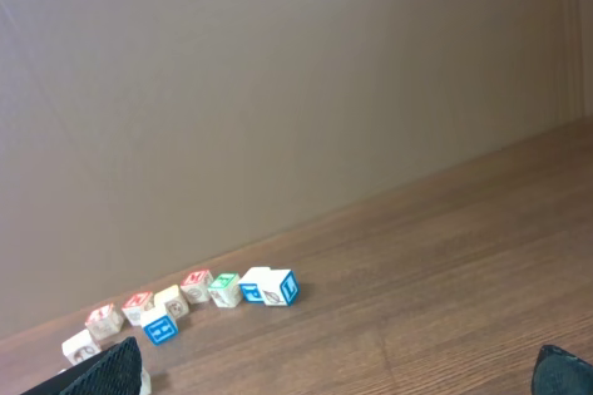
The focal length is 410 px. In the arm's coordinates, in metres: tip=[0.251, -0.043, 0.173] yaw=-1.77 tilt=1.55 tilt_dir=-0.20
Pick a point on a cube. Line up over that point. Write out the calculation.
Cube: pixel (225, 291)
Where the gripper would land: below the picture
Error right in the picture ~ -0.194 m
Error up in the picture ~ 0.323 m
Picture right, in the arm's axes = (cos(yaw), sin(yaw)) = (cos(-1.77), sin(-1.77)) = (-0.198, -0.980)
Picture up, in the arm's axes = (-sin(yaw), cos(yaw)) = (0.980, -0.198)
Move = error right * picture right + error up * picture up = -0.194 * (-0.198, -0.980) + 0.323 * (0.980, -0.198) = (0.355, 0.126) m
Target = tip + move = (0.251, -0.043) + (0.355, 0.126) = (0.606, 0.083) m
Length of the move = sqrt(0.355**2 + 0.126**2) = 0.377 m
Lined up before the move (within 0.02 m)? 0.377 >= 0.02, so no
